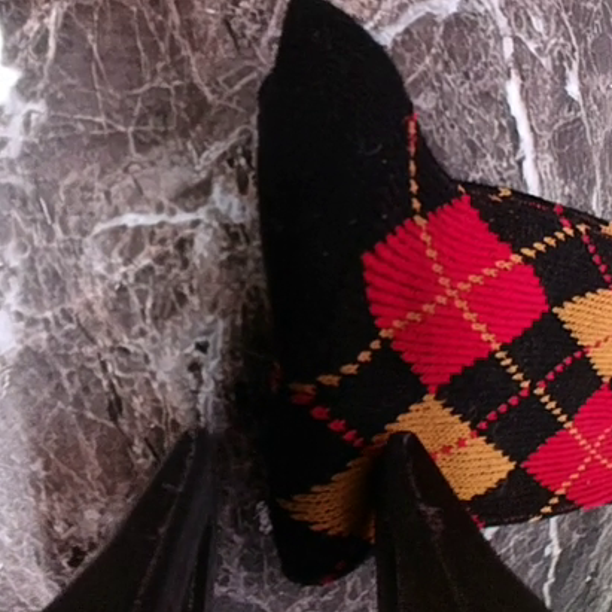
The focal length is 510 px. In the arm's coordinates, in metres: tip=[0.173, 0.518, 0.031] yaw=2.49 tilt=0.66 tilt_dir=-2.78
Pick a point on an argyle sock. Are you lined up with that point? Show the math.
Argyle sock: at (504, 325)
Spot straight below the gripper: (288, 455)
Gap right in the image ≈ 0.047 m
Gap up in the image ≈ 0.019 m
Image right, in the arm's axes = (cos(yaw), sin(yaw)) = (cos(2.49), sin(2.49)) = (-0.795, 0.606)
Image up, in the arm's axes = (-sin(yaw), cos(yaw)) = (-0.606, -0.795)
Move = gap right × image right + gap up × image up = 0.047 × (-0.795, 0.606) + 0.019 × (-0.606, -0.795) = (-0.049, 0.013) m
Goal = tip + move = (0.173, 0.518) + (-0.049, 0.013) = (0.124, 0.531) m
Distance to move = √((-0.049)² + 0.013²) = 0.051 m
Lined up (within 0.02 m)? 0.051 ≥ 0.02, so no
